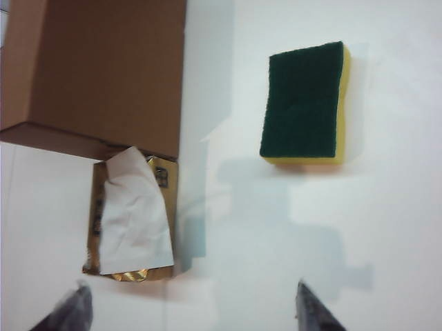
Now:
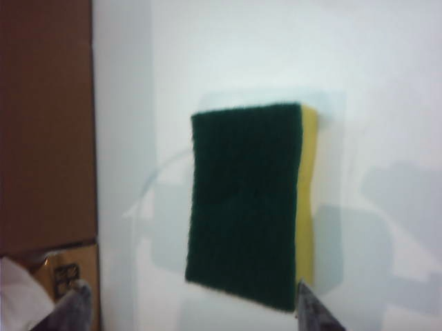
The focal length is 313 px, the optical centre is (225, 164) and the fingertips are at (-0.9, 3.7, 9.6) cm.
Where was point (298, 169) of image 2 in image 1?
[339, 79]
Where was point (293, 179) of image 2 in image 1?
[337, 84]
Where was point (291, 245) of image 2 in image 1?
[333, 121]
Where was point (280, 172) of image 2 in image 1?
[328, 81]
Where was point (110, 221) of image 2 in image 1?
[189, 147]
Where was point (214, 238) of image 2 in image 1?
[281, 127]
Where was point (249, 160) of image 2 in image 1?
[308, 78]
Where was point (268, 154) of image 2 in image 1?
[321, 72]
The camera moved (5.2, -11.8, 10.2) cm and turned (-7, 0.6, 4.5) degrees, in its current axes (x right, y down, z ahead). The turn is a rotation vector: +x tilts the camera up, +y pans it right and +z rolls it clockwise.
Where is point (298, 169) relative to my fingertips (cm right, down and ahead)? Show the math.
In image 1: (339, 79)
Lens distortion: small
With the camera's turn undone = (339, 79) rotated by (7, -0.6, -4.5) degrees = (331, 28)
Parallax in y = 28 - 169 = -141 px
Pixels from centre = 28 - 164 = -136 px
Depth = (focal length × move down - pixels from centre × move ahead) / parallax = (313 × (-11.8) - (-136) × 10.2) / (-141) = (-3693.4 - (-1387.2)) / (-141) = -2306.2 / (-141) = 16.4 cm
Right of the camera = (x - centre x) × depth / focal length = (298 - 225) × 16.4 / 313 = 3.8 cm
Down from the camera = (y - centre y) × depth / focal length = (169 - 164) × 16.4 / 313 = 0.3 cm
From the fingertips = (right, down, depth) - fingertips = (3.8, 0.3, 16.4) - (-0.9, 3.7, 9.6) = (4.7, -3.4, 6.8) cm
Between the fingers? no
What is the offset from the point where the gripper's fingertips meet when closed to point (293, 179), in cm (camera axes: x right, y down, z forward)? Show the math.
In image 1: (337, 84)
Lens distortion: small
With the camera's turn undone = (337, 84) rotated by (7, -0.6, -4.5) degrees = (330, 33)
Parallax in y = 33 - 179 = -146 px
Pixels from centre = 33 - 164 = -131 px
Depth = (focal length × move down - pixels from centre × move ahead) / parallax = (313 × (-11.8) - (-131) × 10.2) / (-146) = (-3693.4 - (-1336.2)) / (-146) = -2357.2 / (-146) = 16.1 cm
Right of the camera = (x - centre x) × depth / focal length = (293 - 225) × 16.1 / 313 = 3.5 cm
Down from the camera = (y - centre y) × depth / focal length = (179 - 164) × 16.1 / 313 = 0.8 cm
From the fingertips = (right, down, depth) - fingertips = (3.5, 0.8, 16.1) - (-0.9, 3.7, 9.6) = (4.4, -2.9, 6.5) cm
Between the fingers? no
